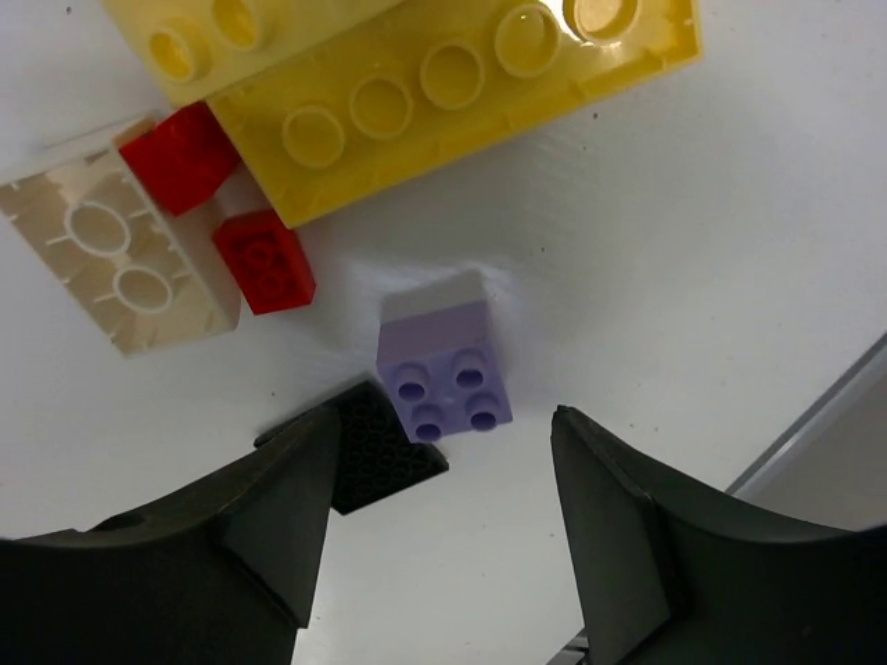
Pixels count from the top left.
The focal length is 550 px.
**After a horizontal flip of the image, would the purple brick located at (446, 371) sit on the right side of the cream brick located at (118, 263)?
A. no
B. yes**
A. no

**In a selfie-style mirrored version of this photo, is the cream brick located at (118, 263) on the left side?
A. yes
B. no**
B. no

**Suppose the picture is drawn on a screen starting at its top row. Which shows up first, the purple brick located at (446, 371) or the cream brick located at (118, 263)?
A. the cream brick
B. the purple brick**
A. the cream brick

